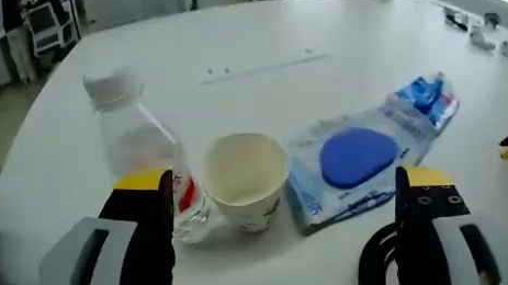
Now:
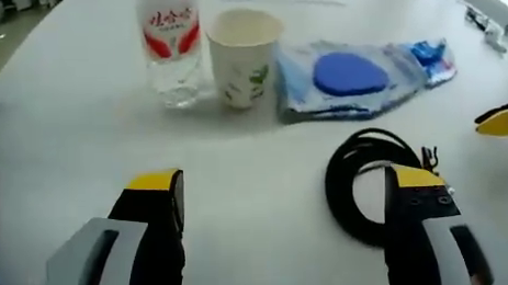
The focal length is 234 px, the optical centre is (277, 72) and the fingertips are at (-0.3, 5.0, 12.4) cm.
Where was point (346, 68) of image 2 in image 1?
[353, 150]
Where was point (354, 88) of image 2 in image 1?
[367, 172]
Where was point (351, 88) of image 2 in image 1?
[364, 174]
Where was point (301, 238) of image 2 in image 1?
out of view
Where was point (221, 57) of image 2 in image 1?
[227, 209]
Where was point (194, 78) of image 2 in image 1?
[201, 214]
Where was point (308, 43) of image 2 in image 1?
[308, 129]
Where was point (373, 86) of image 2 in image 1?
[384, 161]
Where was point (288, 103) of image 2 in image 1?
[305, 219]
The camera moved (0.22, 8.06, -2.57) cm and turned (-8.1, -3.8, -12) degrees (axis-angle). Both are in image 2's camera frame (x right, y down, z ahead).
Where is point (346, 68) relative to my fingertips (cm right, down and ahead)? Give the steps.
Same point in image 1: (353, 150)
Lens distortion: too large to triangulate
Depth ≈ 29.1 cm
Right of the camera ≈ 8.9 cm
Down from the camera ≈ -0.6 cm
Offset = (right, down, depth) - fingertips = (8.9, -0.6, 29.1) - (-0.3, 5.0, 12.4) = (9.2, -5.6, 16.7) cm
Between the fingers? no
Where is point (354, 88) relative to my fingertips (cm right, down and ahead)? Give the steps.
Same point in image 1: (367, 172)
Lens distortion: too large to triangulate
Depth ≈ 26.3 cm
Right of the camera ≈ 9.1 cm
Down from the camera ≈ 1.8 cm
Offset = (right, down, depth) - fingertips = (9.1, 1.8, 26.3) - (-0.3, 5.0, 12.4) = (9.4, -3.2, 13.9) cm
Between the fingers? no
